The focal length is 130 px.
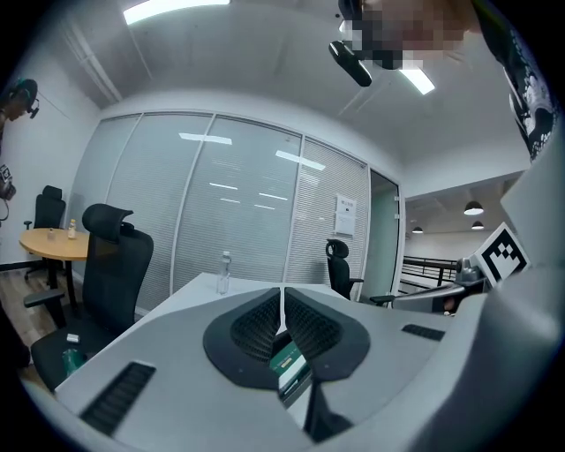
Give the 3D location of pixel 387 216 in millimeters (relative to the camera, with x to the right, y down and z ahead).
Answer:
(1884, -151, 1979)

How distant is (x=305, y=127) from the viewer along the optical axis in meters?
1.491

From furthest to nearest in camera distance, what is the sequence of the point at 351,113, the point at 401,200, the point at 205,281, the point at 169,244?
the point at 401,200
the point at 351,113
the point at 169,244
the point at 205,281

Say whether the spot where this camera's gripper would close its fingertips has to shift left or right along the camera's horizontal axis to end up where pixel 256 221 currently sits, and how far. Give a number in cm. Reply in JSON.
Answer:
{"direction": "left", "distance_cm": 23.3}

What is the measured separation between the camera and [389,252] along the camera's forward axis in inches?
73.97

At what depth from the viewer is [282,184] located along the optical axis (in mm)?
1338

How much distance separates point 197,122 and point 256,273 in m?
1.785

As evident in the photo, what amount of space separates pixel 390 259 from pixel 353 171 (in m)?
1.608

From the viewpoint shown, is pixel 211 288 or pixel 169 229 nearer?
pixel 211 288

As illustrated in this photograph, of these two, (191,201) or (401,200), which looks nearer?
(191,201)

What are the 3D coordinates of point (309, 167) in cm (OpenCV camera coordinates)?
(33.4, -66.6, 143.6)

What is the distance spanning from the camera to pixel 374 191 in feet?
6.588

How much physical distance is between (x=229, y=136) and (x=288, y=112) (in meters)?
0.871

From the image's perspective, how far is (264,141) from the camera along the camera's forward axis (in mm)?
1325

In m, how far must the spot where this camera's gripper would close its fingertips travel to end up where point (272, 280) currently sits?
1.234

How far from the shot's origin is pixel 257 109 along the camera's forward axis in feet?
4.410

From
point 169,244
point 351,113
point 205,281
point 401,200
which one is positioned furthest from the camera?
point 401,200

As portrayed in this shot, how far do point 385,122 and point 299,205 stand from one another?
250.1 cm

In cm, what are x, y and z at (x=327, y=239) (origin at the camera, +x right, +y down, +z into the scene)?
(43.2, 13.1, 116.3)

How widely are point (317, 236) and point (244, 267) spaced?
2.664 ft

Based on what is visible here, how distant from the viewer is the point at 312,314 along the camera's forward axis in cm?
7.1

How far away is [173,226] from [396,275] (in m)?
3.170

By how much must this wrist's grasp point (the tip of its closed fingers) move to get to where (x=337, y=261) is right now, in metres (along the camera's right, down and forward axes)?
(0.452, 0.240, 0.888)

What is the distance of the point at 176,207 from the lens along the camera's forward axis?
106.2 cm

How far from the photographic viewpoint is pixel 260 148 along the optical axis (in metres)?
1.308

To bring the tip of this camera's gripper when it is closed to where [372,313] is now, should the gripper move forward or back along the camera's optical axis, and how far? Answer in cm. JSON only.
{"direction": "back", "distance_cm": 5.3}
